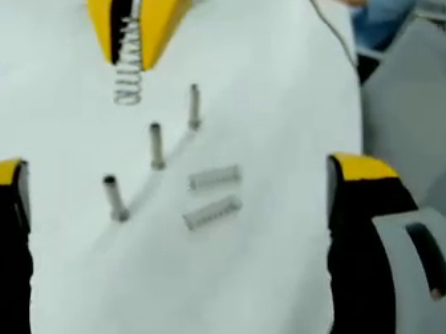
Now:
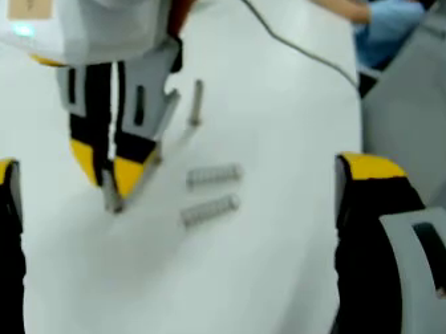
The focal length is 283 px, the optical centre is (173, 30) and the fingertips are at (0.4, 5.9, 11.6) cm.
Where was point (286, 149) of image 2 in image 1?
[284, 145]
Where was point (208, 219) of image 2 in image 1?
[210, 222]
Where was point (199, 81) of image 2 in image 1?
[195, 85]
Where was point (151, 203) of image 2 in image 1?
[155, 209]
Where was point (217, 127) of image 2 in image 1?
[217, 128]
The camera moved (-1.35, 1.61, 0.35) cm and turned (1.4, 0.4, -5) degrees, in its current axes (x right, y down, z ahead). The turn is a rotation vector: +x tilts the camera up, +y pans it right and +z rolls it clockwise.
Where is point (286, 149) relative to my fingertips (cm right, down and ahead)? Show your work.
Same point in image 1: (284, 145)
Lens distortion: too large to triangulate
Depth ≈ 28.9 cm
Right of the camera ≈ 13.1 cm
Down from the camera ≈ 13.8 cm
Offset = (right, down, depth) - fingertips = (13.1, 13.8, 28.9) - (0.4, 5.9, 11.6) = (12.7, 7.9, 17.3) cm
If I closed now, would that point be between the fingertips? no
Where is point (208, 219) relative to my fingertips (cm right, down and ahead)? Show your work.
Same point in image 1: (210, 222)
Lens distortion: too large to triangulate
Depth ≈ 20.2 cm
Right of the camera ≈ 3.0 cm
Down from the camera ≈ 16.3 cm
Offset = (right, down, depth) - fingertips = (3.0, 16.3, 20.2) - (0.4, 5.9, 11.6) = (2.6, 10.4, 8.6) cm
If I closed now, would that point be between the fingertips? no
